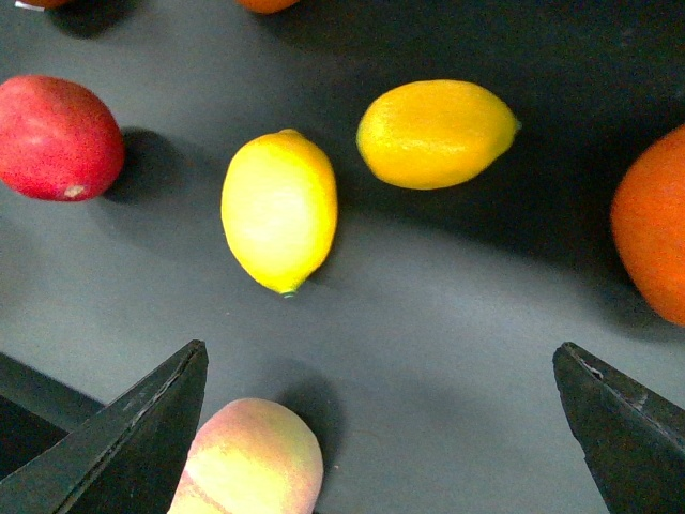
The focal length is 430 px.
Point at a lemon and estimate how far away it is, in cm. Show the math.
Location: (279, 209)
Edges: (279, 132), (279, 292)
Size in the image = 292 - 132 = 160 px
Actual size: about 8.9 cm
Distance from the camera = focal length * actual size / size in the image = 430 * 8.9 / 160 = 23.9 cm
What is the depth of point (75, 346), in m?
0.298
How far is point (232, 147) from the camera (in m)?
0.294
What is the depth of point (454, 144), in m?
0.209
